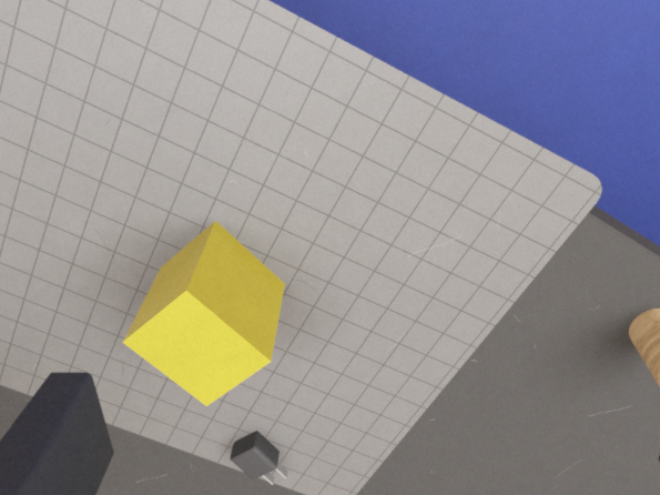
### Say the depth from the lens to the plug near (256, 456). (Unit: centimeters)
It's 43.7 cm away.

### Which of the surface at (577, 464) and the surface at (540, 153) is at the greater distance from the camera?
the surface at (577, 464)

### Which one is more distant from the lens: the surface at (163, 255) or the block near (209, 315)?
The surface at (163, 255), by depth.

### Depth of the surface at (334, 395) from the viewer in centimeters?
It's 42.9 cm away.

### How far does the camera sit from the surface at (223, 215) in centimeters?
Estimated at 36.0 cm.

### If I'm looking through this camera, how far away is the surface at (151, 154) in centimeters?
It's about 34.2 cm away.

